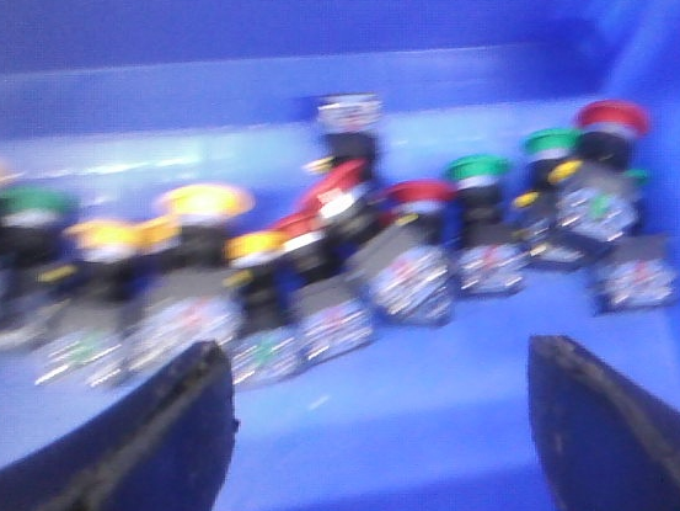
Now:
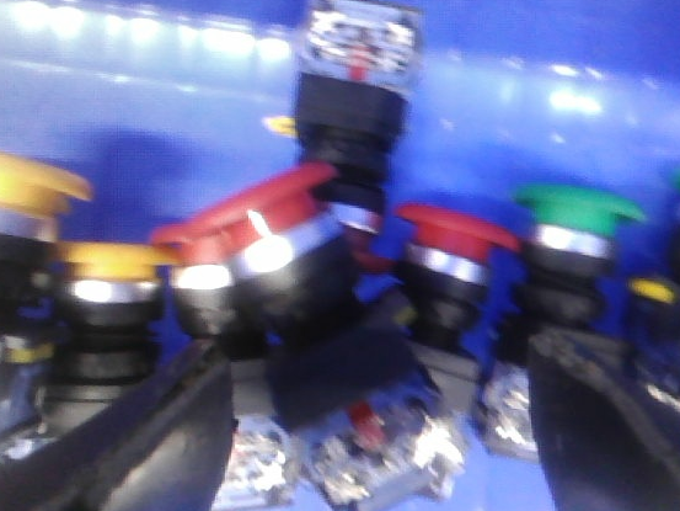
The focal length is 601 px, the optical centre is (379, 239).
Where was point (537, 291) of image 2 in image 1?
[469, 210]
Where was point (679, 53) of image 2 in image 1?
[510, 88]
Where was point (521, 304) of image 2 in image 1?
[463, 221]
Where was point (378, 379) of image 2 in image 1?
[403, 251]
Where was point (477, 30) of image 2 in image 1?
[403, 99]
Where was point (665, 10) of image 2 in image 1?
[497, 68]
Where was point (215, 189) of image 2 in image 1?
[288, 208]
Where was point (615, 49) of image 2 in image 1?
[477, 93]
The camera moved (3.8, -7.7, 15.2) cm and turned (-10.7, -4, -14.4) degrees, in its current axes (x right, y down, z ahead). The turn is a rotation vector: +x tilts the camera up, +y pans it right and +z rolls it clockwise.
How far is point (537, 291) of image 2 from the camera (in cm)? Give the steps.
Same point in image 1: (469, 210)
Lens distortion: small
Corrected for the turn = (469, 210) rotated by (10.7, 4, 14.4) degrees = (534, 125)
Parallax in y = 125 - 291 = -166 px
Pixels from centre = 125 - 239 = -114 px
Depth = (focal length * move down - pixels from centre * move ahead) / parallax = (601 * (-7.7) - (-114) * 15.2) / (-166) = (-4627.7 - (-1732.8)) / (-166) = -2894.9 / (-166) = 17.4 cm
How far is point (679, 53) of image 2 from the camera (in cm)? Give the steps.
Same point in image 1: (510, 88)
Lens distortion: small
Corrected for the turn = (510, 88) rotated by (10.7, 4, 14.4) degrees = (616, 5)
Parallax in x = 616 - 679 = -63 px
Pixels from centre = 616 - 379 = 237 px
Depth = (focal length * move right - pixels from centre * move ahead) / parallax = (601 * 3.8 - 237 * 15.2) / (-63) = (2283.8 - 3602.4) / (-63) = -1318.6 / (-63) = 20.9 cm
